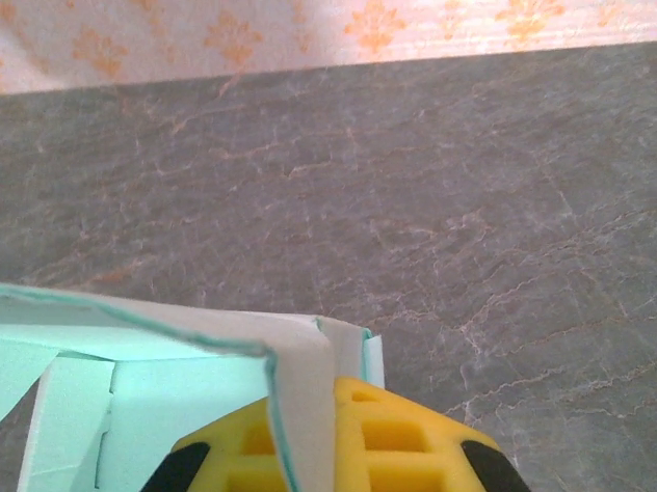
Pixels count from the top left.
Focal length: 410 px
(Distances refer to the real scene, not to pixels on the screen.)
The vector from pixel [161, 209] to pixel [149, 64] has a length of 7.9 inches.
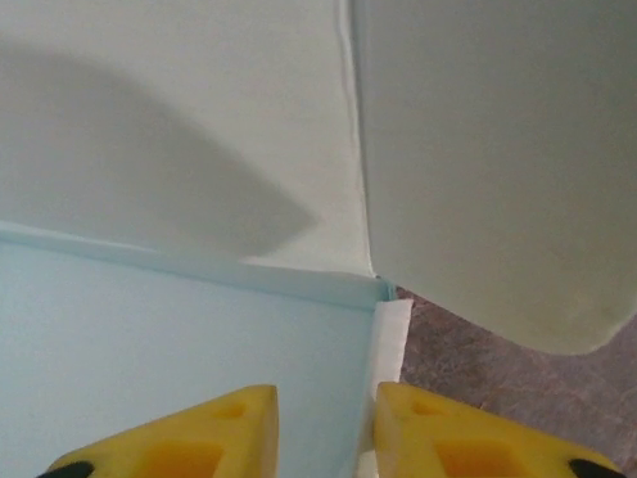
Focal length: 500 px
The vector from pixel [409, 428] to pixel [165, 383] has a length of 3.6 inches.
